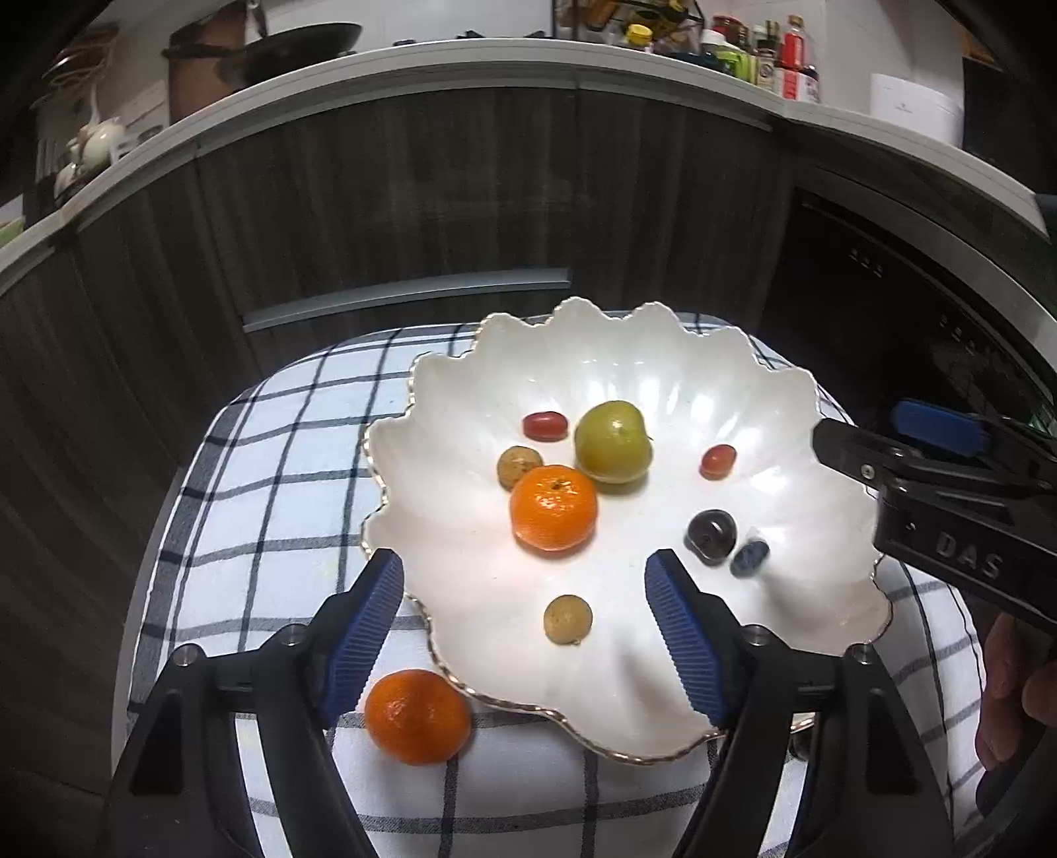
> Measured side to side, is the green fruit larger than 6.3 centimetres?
No
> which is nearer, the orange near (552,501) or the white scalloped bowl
The orange
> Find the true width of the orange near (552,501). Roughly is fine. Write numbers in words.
Four centimetres
